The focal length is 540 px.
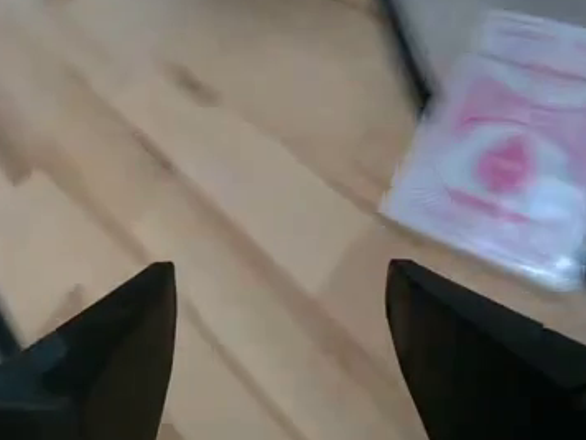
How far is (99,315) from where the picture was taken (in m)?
0.076

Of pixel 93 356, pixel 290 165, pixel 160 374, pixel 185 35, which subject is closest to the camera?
pixel 93 356

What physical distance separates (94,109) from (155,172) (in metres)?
0.072

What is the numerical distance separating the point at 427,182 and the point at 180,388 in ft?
0.480

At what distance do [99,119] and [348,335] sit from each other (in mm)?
201

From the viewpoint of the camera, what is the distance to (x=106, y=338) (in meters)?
0.069

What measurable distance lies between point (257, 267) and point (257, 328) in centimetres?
2.8

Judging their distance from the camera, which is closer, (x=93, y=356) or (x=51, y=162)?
(x=93, y=356)

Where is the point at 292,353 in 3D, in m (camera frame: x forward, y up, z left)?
(0.235, -0.057, 0.001)

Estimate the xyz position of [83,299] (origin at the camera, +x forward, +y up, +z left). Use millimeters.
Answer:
(290, -44, 117)

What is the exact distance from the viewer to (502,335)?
0.076 meters

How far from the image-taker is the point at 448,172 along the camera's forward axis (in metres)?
0.226

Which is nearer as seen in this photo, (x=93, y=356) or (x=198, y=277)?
(x=93, y=356)

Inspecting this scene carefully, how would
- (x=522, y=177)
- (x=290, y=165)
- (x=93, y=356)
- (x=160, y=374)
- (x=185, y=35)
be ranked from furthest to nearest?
(x=185, y=35) > (x=290, y=165) > (x=522, y=177) > (x=160, y=374) > (x=93, y=356)

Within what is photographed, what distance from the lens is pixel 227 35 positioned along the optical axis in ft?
0.958

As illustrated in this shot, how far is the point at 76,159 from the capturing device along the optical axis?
1.045ft

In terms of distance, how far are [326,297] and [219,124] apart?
0.108m

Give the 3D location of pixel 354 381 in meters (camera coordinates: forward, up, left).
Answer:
(0.222, -0.064, -0.024)

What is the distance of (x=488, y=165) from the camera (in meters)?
0.221

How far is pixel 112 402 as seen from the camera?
0.065 metres

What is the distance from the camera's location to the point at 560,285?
0.201 m

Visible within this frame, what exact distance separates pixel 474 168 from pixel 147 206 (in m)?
0.165
